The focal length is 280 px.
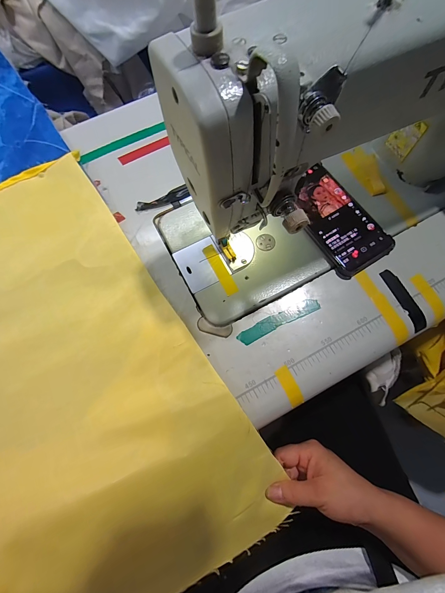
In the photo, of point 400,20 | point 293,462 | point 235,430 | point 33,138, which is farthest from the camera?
point 33,138

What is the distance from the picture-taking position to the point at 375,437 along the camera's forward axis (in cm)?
47.3

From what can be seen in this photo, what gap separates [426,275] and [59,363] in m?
0.442

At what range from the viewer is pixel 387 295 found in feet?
1.085

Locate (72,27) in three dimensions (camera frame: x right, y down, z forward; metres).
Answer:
(-0.253, -0.454, 0.467)

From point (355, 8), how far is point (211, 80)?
4.02 inches

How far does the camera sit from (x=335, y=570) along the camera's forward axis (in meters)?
0.311

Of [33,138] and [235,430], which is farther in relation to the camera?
[33,138]

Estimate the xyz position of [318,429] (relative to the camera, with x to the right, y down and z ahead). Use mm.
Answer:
(172, 238, 497)

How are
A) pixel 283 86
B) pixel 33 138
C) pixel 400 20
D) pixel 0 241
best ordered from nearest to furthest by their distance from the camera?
pixel 283 86 → pixel 400 20 → pixel 0 241 → pixel 33 138

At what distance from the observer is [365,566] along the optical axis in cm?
31.5

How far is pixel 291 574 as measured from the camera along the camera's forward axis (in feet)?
1.028

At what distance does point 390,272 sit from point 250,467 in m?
0.278

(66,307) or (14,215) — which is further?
(14,215)

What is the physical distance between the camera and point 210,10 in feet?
0.461

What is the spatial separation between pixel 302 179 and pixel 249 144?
0.232m

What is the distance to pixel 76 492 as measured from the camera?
0.893 feet

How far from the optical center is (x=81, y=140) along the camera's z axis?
0.419m

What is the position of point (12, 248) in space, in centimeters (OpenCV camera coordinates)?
(-27.4, -6.3, 36.2)

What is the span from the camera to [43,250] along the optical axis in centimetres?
35.7

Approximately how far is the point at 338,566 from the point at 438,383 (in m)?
0.406

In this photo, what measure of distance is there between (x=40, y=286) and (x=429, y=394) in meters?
0.716
